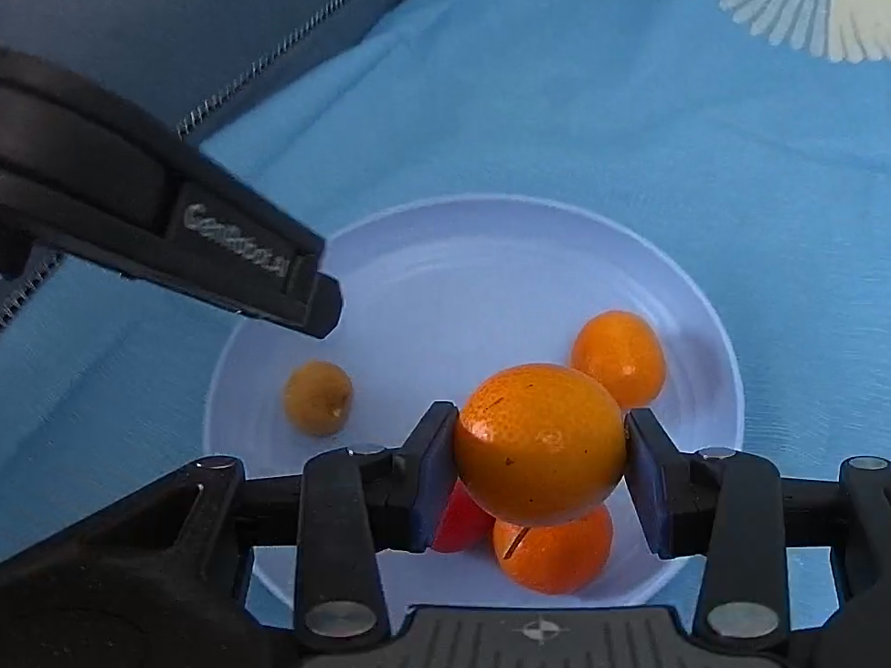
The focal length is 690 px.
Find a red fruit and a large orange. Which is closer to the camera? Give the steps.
Red fruit: pixel (467, 524), depth ≈ 20.2 cm
Large orange: pixel (538, 433), depth ≈ 11.6 cm
Comparison: 11.6 < 20.2
Closer to the camera: large orange
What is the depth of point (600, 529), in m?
0.20
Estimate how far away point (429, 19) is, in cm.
43.8
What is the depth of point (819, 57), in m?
0.41
